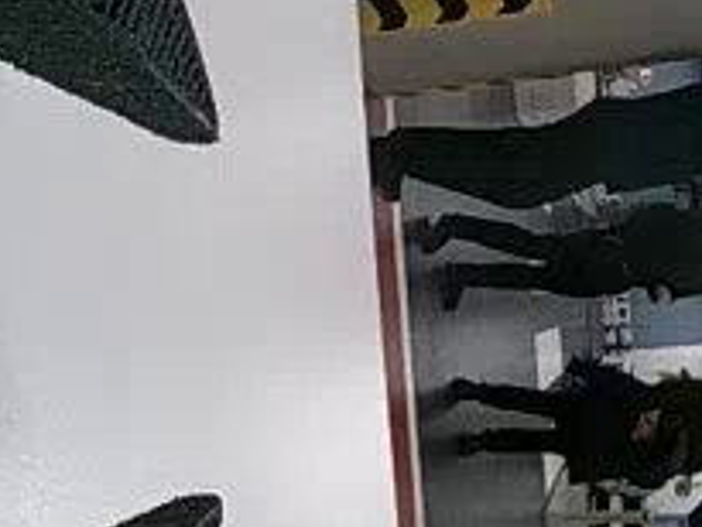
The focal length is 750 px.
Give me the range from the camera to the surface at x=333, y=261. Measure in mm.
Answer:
about 508 mm
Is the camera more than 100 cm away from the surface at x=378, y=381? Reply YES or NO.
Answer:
NO
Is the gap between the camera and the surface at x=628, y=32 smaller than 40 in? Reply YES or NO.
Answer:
NO
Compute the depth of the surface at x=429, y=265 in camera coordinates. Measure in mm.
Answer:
about 3629 mm
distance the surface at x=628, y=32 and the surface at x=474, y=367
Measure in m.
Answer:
about 2.31 m
